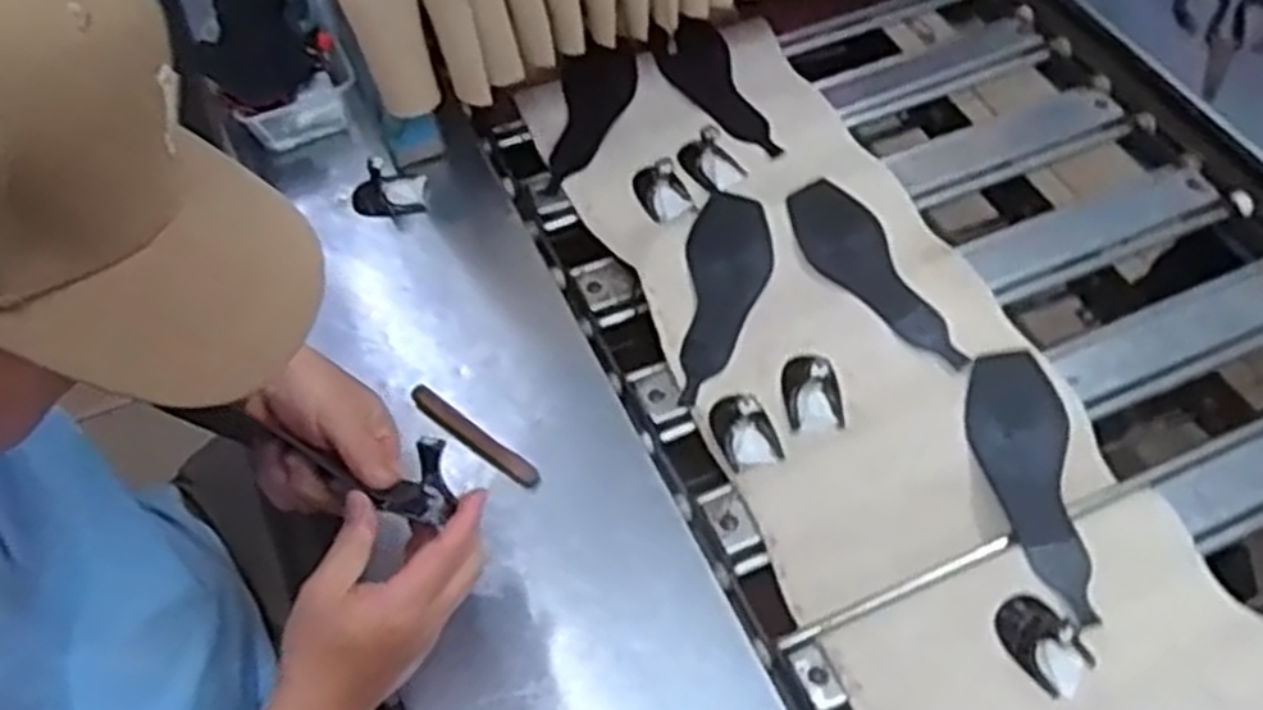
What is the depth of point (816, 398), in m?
0.827
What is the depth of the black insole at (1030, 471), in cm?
79.8
